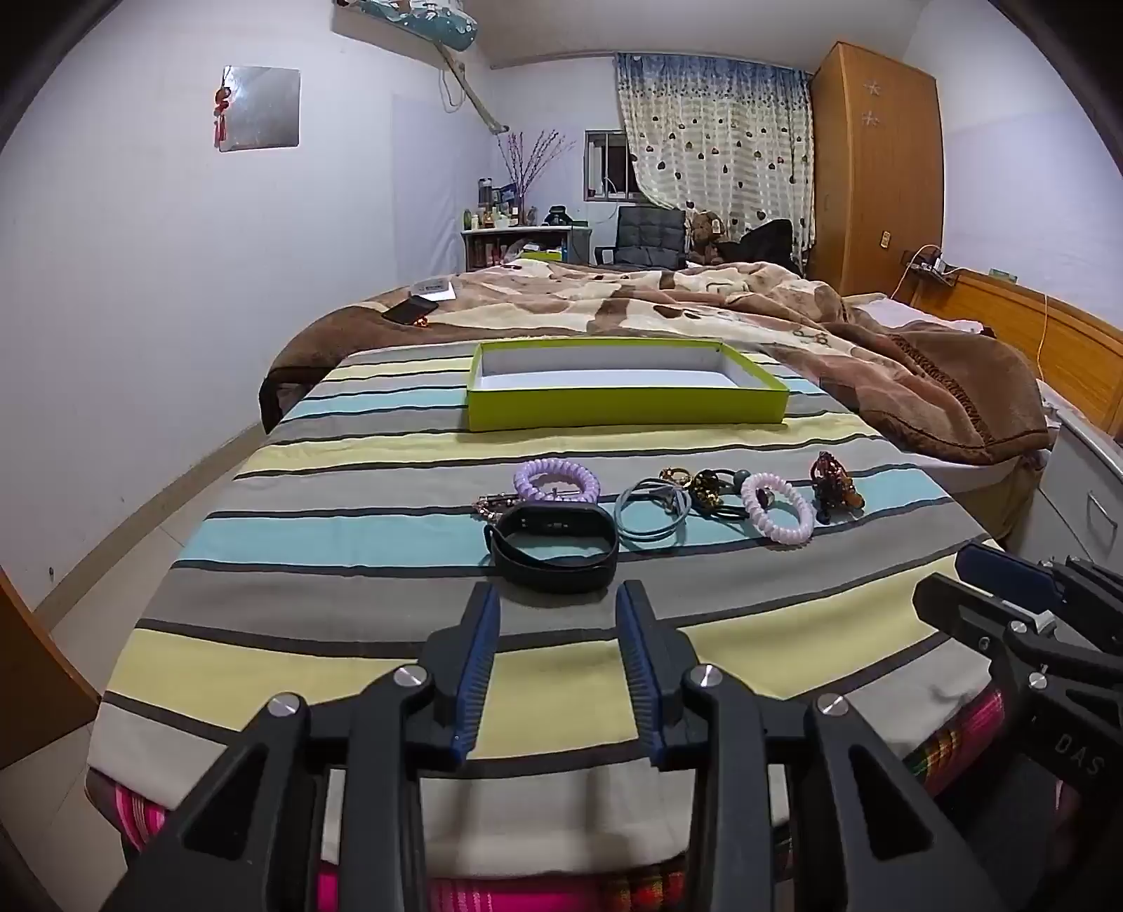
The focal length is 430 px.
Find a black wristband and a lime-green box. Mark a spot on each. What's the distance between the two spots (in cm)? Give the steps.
Black wristband: at (544, 518), depth ~ 22.5 cm
Lime-green box: at (715, 393), depth ~ 33.3 cm
Difference in the image plane ~ 16.5 cm
Depth difference = 33.3 - 22.5 = 10.8 cm
Distance = sqrt(difference in the image plane**2 + depth difference**2) = sqrt(16.5**2 + 10.8**2) = 19.7 cm
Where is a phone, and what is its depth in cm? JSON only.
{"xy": [415, 309], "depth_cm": 95.4}
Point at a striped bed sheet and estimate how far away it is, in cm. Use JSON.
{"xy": [341, 546], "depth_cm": 21.8}
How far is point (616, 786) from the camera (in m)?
0.12
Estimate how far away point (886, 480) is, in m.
0.27
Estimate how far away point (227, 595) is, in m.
0.17
